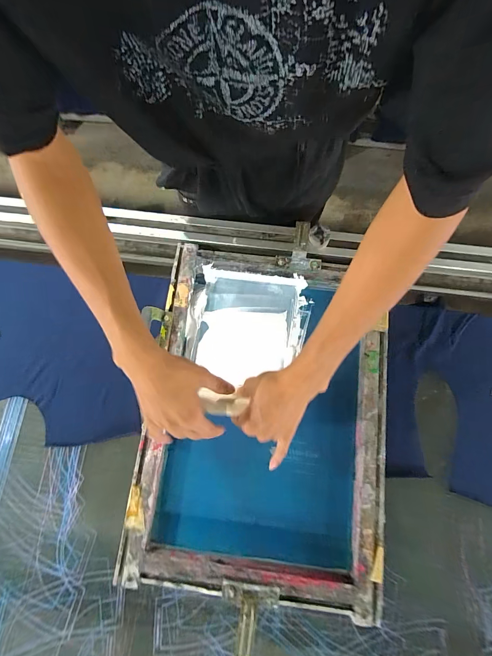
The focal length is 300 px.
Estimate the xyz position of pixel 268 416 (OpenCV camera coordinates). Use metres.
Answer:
(0.028, 0.112, 0.380)

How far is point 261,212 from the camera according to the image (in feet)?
1.847

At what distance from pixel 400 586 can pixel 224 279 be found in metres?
0.589

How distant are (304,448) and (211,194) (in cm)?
46.8

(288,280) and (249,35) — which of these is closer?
(249,35)

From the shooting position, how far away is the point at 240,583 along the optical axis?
44.7 cm

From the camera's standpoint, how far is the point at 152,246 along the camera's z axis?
23.20 inches

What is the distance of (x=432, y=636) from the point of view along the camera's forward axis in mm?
464

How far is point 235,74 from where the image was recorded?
0.868 feet

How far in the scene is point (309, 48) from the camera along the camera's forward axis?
0.234m

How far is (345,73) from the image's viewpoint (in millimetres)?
253

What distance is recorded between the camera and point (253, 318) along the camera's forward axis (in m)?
0.566

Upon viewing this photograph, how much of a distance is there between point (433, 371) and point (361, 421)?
0.570 feet

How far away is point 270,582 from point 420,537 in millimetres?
259

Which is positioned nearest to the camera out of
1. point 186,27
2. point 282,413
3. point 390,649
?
point 186,27

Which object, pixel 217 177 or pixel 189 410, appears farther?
pixel 217 177

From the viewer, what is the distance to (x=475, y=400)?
72.4cm

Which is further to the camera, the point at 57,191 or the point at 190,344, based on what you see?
the point at 190,344

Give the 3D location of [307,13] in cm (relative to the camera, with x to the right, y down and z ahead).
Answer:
(4.2, -21.8, 20.8)

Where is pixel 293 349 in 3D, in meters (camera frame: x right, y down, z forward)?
(0.087, 0.040, 0.544)

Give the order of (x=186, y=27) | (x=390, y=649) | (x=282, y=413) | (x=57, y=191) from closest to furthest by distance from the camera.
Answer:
(x=186, y=27) → (x=57, y=191) → (x=282, y=413) → (x=390, y=649)

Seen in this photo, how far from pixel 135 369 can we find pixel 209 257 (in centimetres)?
29.3
